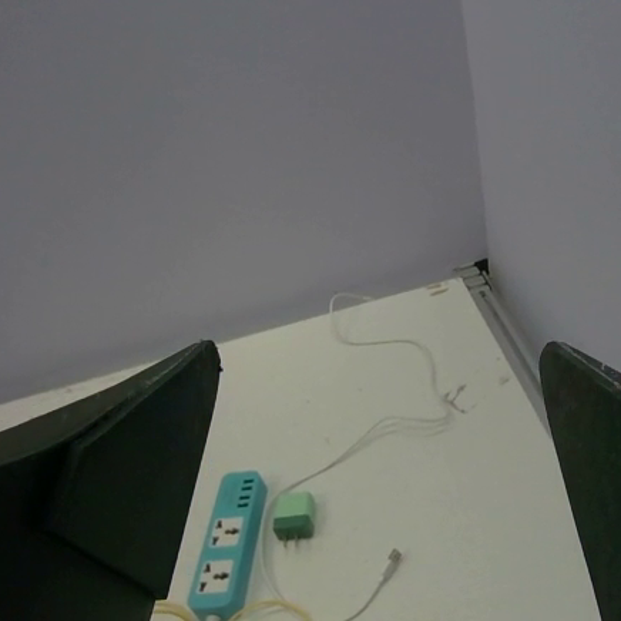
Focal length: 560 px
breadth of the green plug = 1.8 inches
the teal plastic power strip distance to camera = 22.0 inches
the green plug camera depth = 24.7 inches
